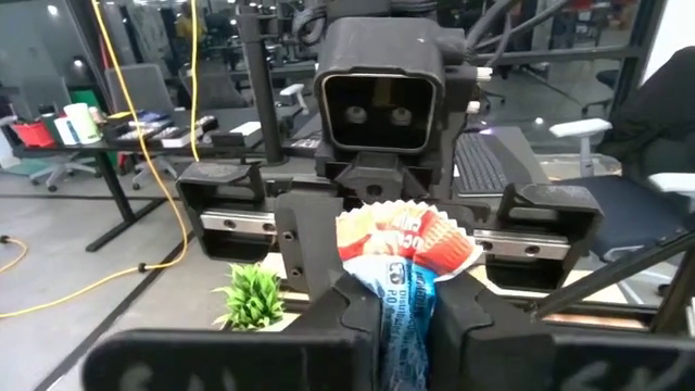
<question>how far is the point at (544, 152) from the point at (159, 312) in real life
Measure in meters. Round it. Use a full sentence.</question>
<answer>The point at (544, 152) lies at a distance from the point at (159, 312) of about 3.1 m.</answer>
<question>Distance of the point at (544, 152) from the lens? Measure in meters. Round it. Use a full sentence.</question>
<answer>The point at (544, 152) has a depth from the camera of 3.0 m.</answer>
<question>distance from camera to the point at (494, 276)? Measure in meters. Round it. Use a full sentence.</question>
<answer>The camera's distance to the point at (494, 276) comes out to 0.2 m.</answer>
